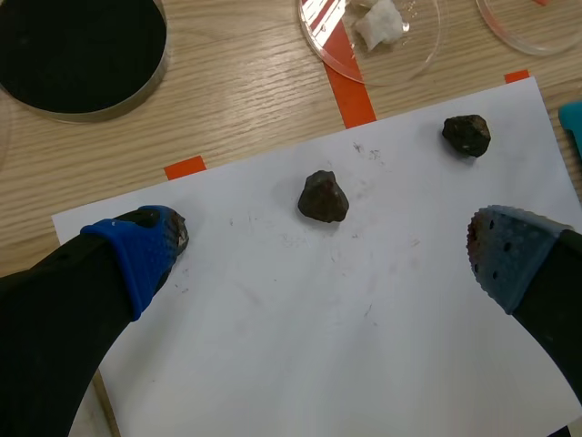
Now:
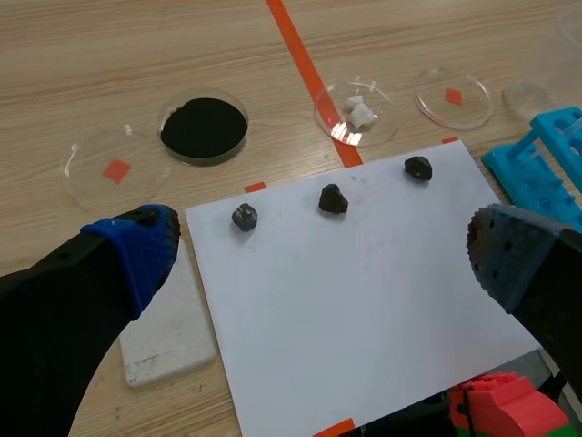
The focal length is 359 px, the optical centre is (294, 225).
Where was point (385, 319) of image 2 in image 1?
[390, 393]
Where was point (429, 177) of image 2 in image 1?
[481, 153]
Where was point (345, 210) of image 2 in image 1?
[342, 218]
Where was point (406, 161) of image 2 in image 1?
[449, 121]
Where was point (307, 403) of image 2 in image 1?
out of view
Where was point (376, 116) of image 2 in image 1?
[406, 28]
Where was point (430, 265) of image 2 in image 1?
[463, 302]
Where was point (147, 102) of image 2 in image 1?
out of view
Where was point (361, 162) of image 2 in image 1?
[373, 117]
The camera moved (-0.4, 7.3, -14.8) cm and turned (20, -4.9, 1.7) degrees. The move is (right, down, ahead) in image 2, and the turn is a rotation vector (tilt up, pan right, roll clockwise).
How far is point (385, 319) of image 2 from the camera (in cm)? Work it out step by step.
In image 1: (390, 393)
Lens distortion: small
With the camera's turn undone = (390, 393) rotated by (-20, 4.9, -1.7) degrees = (466, 590)
Disparity in y = 590 - 319 = 271 px
Pixels from centre = 590 - 225 = 365 px
Depth = (focal length × move down - pixels from centre × move ahead) / disparity = (359 × 7.3 - 365 × (-14.8)) / 271 = (2620.7 - (-5402)) / 271 = 8022.7 / 271 = 29.6 cm
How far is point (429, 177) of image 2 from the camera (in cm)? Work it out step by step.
In image 1: (481, 153)
Lens distortion: small
With the camera's turn undone = (481, 153) rotated by (-20, 4.9, -1.7) degrees = (519, 273)
Disparity in y = 273 - 177 = 96 px
Pixels from centre = 273 - 225 = 48 px
Depth = (focal length × move down - pixels from centre × move ahead) / disparity = (359 × 7.3 - 48 × (-14.8)) / 96 = (2620.7 - (-710.4)) / 96 = 3331.1 / 96 = 34.7 cm
